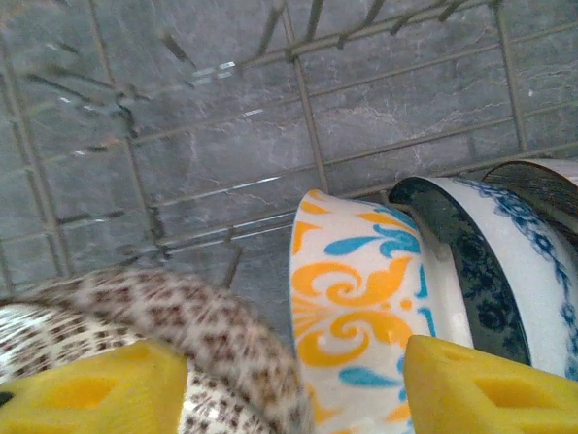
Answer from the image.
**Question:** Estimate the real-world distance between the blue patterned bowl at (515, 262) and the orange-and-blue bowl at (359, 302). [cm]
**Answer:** roughly 5.1 cm

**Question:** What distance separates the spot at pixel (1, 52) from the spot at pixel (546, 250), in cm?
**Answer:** roughly 34.4 cm

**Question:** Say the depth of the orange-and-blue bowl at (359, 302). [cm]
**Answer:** roughly 12.6 cm

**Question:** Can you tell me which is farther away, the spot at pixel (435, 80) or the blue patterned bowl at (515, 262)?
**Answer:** the spot at pixel (435, 80)

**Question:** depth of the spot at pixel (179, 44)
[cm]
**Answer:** roughly 25.1 cm

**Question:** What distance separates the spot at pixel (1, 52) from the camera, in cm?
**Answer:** roughly 26.6 cm

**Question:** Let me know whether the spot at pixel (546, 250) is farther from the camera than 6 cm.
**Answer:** yes

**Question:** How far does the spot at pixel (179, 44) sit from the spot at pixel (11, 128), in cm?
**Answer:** roughly 13.8 cm

